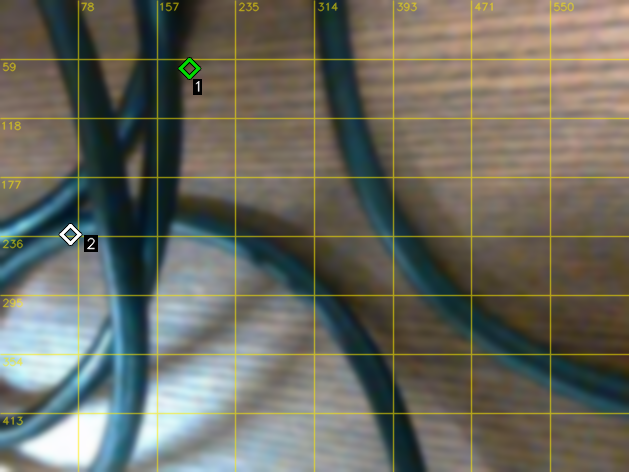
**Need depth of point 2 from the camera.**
Approximately 141 mm

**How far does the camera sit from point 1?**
Approximately 132 mm

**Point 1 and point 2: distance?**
Approximately 43 mm

